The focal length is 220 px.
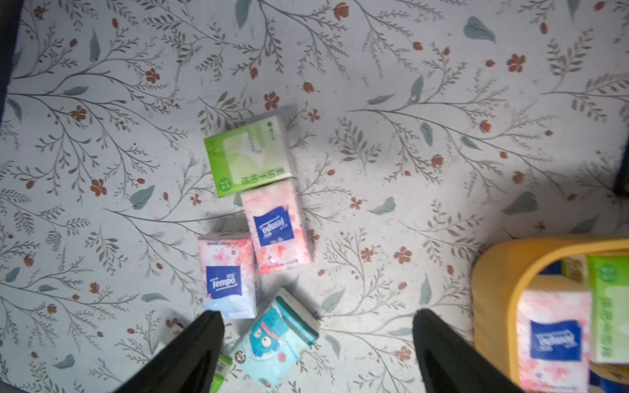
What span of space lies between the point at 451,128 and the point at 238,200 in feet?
0.73

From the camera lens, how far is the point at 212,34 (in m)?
0.22

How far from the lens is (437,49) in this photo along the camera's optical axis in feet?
0.69

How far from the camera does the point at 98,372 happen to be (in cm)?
25.0

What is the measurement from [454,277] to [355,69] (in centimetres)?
21.7

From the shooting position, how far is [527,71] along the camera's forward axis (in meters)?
0.21

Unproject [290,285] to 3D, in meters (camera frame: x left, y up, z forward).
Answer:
(0.024, -0.087, 0.231)

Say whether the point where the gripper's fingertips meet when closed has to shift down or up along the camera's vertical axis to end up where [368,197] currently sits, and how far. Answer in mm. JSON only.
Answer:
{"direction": "up", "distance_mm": 49}

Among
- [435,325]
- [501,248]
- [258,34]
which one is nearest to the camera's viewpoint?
[435,325]

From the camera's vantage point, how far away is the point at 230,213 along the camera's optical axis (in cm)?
23.2

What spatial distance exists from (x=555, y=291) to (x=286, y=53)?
287 millimetres

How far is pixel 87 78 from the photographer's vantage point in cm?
23.4

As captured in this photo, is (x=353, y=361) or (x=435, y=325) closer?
(x=435, y=325)

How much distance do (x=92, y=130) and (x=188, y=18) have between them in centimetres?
15.2

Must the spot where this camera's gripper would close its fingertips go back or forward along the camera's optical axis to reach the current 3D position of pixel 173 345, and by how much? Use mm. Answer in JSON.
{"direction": "back", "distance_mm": 22}

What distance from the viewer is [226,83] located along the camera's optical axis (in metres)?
0.23

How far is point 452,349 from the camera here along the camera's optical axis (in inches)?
2.76

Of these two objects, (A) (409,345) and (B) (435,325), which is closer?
(B) (435,325)

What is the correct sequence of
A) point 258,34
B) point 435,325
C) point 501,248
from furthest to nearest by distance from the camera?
point 258,34 > point 501,248 > point 435,325

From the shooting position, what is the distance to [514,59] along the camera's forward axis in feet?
0.68

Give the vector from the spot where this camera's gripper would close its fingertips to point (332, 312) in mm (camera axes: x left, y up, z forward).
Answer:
(-19, -63, 134)

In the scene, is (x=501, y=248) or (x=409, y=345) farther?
(x=409, y=345)

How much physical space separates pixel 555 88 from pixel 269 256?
0.30 meters

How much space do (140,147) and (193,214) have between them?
0.09 m

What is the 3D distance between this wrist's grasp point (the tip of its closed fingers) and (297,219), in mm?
108

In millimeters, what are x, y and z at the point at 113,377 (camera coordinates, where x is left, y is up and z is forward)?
(227, -192, 249)

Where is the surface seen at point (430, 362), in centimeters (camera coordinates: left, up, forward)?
(-4.4, -5.9, 8.3)
